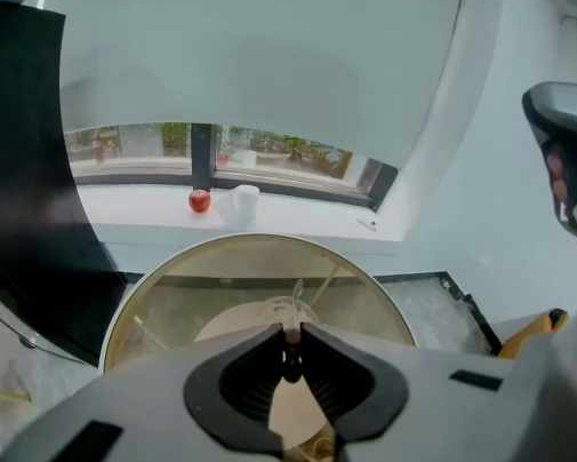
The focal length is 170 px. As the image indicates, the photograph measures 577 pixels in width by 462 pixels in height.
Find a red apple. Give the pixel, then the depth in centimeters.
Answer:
[198,200], 56.0 centimeters

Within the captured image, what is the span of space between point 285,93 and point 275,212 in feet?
1.419

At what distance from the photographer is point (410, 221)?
0.716 m

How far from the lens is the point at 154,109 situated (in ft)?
1.412

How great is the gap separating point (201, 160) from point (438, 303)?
170.8cm

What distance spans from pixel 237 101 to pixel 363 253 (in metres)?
0.785

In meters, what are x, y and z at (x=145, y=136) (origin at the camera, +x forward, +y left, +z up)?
(0.650, 0.691, 0.467)

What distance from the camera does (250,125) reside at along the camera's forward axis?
1.762 ft

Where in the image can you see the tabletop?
(154,291)

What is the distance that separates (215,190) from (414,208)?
91.5 centimetres

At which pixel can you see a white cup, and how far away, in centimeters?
(245, 200), 57.7 centimeters

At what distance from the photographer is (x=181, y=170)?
711mm

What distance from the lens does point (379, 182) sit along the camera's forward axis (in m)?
0.884

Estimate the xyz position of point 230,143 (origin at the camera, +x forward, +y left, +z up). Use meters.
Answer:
(0.761, 0.277, 0.419)

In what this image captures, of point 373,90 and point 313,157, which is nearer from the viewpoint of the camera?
point 373,90

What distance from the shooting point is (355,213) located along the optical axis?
2.834 ft

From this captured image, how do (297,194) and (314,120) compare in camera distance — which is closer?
(314,120)

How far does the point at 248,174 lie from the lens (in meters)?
0.817

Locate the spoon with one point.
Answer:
[298,296]

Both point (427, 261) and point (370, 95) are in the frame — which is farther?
point (427, 261)

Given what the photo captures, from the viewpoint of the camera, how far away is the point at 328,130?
1.928 ft
